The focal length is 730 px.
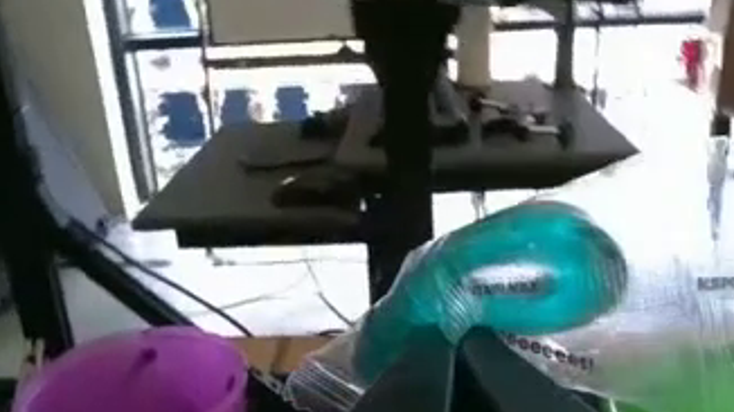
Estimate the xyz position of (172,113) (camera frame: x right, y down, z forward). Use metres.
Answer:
(-0.999, -0.473, 3.814)

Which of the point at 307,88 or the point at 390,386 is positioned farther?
the point at 307,88

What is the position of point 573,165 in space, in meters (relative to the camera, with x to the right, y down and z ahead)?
(0.303, -0.059, 1.066)

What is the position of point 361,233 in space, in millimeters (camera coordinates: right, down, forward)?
(-7, 43, 1135)

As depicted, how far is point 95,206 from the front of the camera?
365.1 centimetres

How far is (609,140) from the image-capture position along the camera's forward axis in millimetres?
1109

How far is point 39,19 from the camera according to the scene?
3392mm

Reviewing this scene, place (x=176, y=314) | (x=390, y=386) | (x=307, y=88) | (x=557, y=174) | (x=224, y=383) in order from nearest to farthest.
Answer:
(x=390, y=386)
(x=224, y=383)
(x=176, y=314)
(x=557, y=174)
(x=307, y=88)

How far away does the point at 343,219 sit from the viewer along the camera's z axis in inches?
44.59

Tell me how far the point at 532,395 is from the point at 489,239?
1.34 inches

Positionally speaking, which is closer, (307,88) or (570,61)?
(570,61)

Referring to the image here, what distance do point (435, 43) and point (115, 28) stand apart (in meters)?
3.424

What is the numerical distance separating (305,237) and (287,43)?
2.422m

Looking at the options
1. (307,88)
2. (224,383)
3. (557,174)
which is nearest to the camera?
(224,383)

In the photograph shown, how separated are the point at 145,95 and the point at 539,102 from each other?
287.5 centimetres

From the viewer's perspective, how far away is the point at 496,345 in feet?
0.311

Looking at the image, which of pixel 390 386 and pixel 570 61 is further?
pixel 570 61

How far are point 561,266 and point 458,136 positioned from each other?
108.9 cm

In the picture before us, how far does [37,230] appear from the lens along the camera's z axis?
67.6 cm

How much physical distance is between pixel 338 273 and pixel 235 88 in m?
1.185

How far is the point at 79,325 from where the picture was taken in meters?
0.755

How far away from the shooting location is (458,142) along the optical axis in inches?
45.88

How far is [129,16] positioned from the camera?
3.673 meters
